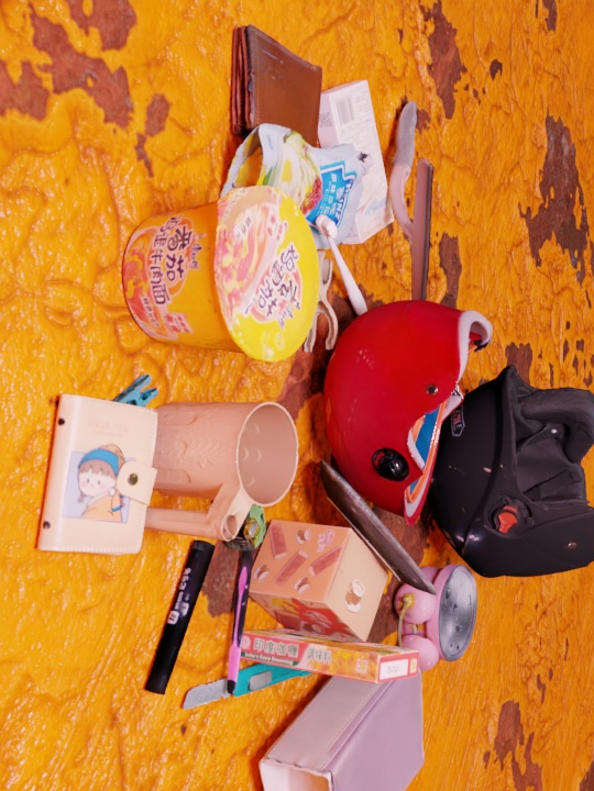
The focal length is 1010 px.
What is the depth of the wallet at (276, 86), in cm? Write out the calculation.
Edges: (245, 26), (245, 136)
Real size ≈ 10.5 cm
Size in the image = 136 - 26 = 110 px
Distance from the camera = focal length * real size / size in the image = 1010 * 10.5 / 110 = 96.4 cm
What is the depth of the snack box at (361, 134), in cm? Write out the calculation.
Edges: (336, 86), (367, 239)
Real size ≈ 16.7 cm
Size in the image = sqrt((367 - 336)^2 + (239 - 86)^2) = 156 px
Distance from the camera = focal length * real size / size in the image = 1010 * 16.7 / 156 = 108.1 cm
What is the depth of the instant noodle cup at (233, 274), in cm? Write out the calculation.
Edges: (121, 274), (319, 274)
Real size ≈ 16.0 cm
Size in the image = 319 - 121 = 198 px
Distance from the camera = focal length * real size / size in the image = 1010 * 16.0 / 198 = 81.6 cm
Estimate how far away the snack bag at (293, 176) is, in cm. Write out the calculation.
Edges: (231, 161), (359, 204)
Real size ≈ 12.9 cm
Size in the image = sqrt((359 - 231)^2 + (204 - 161)^2) = 135 px
Distance from the camera = focal length * real size / size in the image = 1010 * 12.9 / 135 = 96.5 cm
